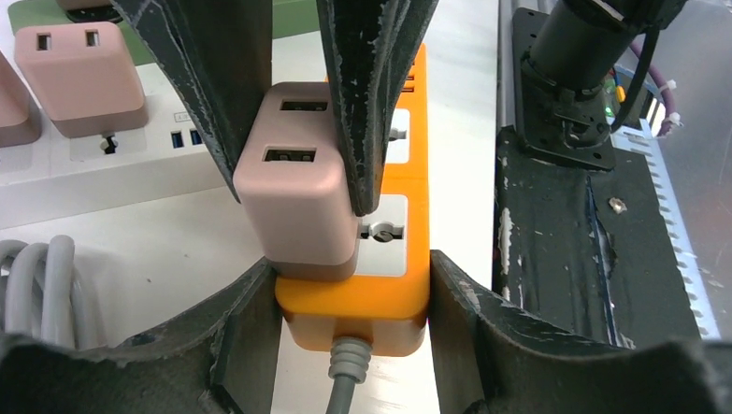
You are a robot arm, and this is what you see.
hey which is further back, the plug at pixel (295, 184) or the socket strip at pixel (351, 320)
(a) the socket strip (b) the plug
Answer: a
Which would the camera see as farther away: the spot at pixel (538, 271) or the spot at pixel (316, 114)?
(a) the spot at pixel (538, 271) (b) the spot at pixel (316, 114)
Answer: a
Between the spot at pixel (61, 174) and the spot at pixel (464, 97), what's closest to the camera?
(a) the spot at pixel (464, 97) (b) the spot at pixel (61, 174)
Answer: b
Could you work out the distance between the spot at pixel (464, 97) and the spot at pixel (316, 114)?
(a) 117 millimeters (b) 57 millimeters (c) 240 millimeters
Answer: c
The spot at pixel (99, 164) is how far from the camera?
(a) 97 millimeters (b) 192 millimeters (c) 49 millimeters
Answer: b
